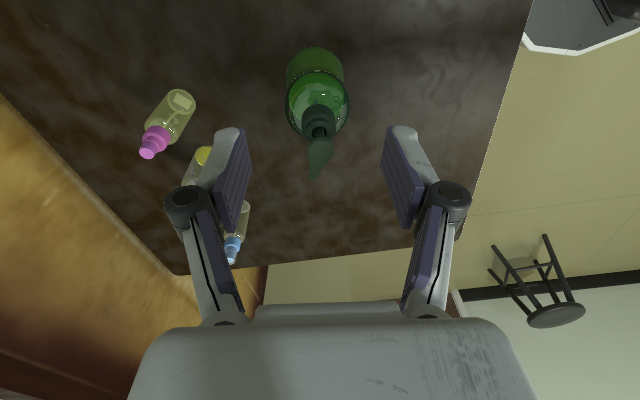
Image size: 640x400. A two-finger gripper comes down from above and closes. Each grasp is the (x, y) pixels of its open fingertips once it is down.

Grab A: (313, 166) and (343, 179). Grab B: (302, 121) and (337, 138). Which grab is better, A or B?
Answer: B

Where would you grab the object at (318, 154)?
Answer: [[292, 134], [335, 150]]

